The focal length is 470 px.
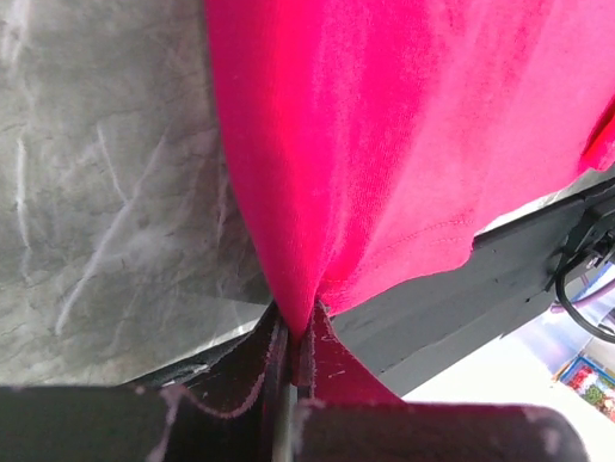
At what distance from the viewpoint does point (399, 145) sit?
5.11 inches

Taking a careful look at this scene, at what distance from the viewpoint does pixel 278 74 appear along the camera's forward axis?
0.310ft

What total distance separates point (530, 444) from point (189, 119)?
0.085 m

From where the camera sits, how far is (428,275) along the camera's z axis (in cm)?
20.6

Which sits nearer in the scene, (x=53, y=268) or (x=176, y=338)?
(x=53, y=268)

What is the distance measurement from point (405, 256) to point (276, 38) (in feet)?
0.338

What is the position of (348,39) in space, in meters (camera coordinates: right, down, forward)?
(0.009, -0.041, 0.102)

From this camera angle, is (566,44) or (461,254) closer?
(566,44)

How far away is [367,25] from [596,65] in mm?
124

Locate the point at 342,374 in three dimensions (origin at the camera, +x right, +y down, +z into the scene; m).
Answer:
(0.006, 0.026, 0.085)

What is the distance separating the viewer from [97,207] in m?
0.096

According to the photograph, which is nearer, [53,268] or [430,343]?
[53,268]

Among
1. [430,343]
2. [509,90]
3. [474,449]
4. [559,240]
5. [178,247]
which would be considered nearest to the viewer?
[474,449]

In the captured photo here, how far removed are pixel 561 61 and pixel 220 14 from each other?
5.11 inches

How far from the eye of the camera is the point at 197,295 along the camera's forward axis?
12.9cm

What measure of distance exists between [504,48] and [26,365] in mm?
154

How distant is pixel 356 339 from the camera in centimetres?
20.2

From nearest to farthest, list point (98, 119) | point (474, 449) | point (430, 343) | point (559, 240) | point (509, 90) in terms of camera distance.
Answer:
point (474, 449) → point (98, 119) → point (509, 90) → point (430, 343) → point (559, 240)

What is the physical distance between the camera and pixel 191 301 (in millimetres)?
129

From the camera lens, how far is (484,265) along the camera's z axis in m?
0.239

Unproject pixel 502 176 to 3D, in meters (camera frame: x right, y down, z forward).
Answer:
(0.077, -0.022, 0.184)

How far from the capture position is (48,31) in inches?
2.91

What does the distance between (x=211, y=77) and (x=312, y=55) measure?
21mm
